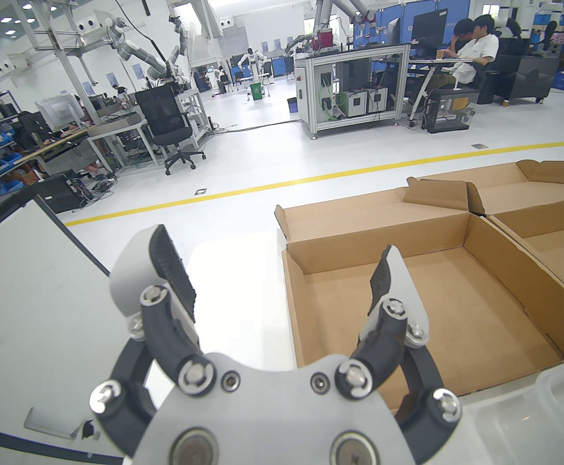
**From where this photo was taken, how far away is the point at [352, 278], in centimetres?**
35.0 cm.

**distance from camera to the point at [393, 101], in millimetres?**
Its depth is about 2859 mm.

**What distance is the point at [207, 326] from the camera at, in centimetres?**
Approximately 33.3 cm.

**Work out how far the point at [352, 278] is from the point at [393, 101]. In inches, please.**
That's roughly 139.5 in.

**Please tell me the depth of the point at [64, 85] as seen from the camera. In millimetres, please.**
Roughly 3457 mm.

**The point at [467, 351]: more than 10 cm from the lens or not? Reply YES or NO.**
YES

